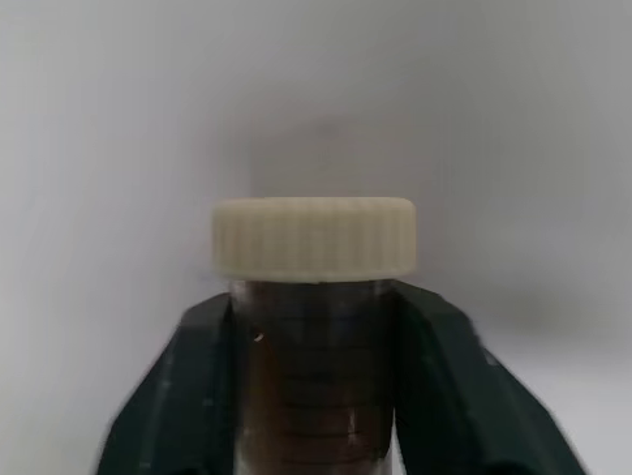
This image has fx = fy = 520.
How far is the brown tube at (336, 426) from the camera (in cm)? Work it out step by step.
True span ≈ 2.5 cm
Edges: (241, 427), (390, 426)
Apparent span = √((390 − 241)² + (427 − 426)²) = 149 px
Depth = focal length × true span / apparent span = 520 × 2.5 / 149 = 8.7 cm
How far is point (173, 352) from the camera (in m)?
0.073
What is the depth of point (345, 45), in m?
0.098
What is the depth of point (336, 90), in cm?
9.9
